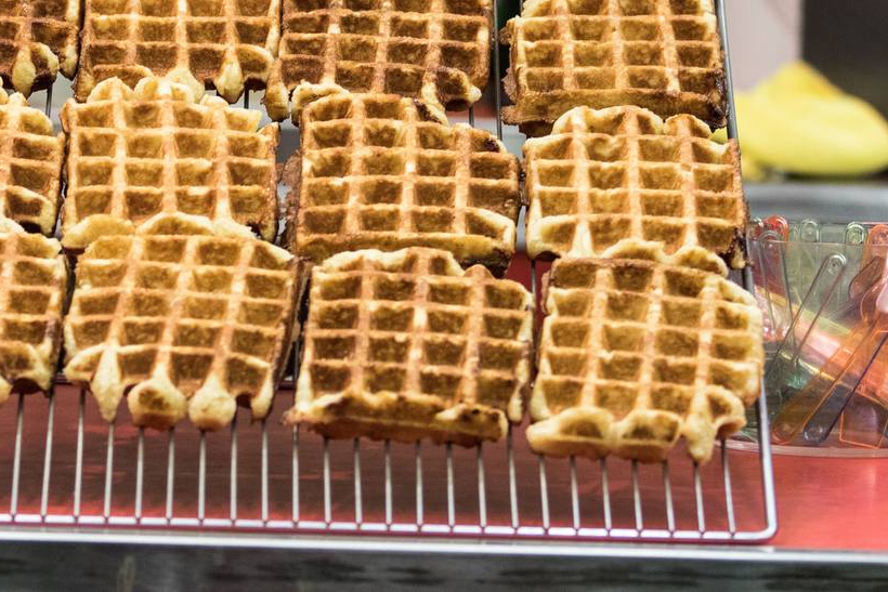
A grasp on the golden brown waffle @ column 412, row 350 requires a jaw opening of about 0.10 metres.
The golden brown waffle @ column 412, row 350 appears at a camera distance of 1.23 metres.
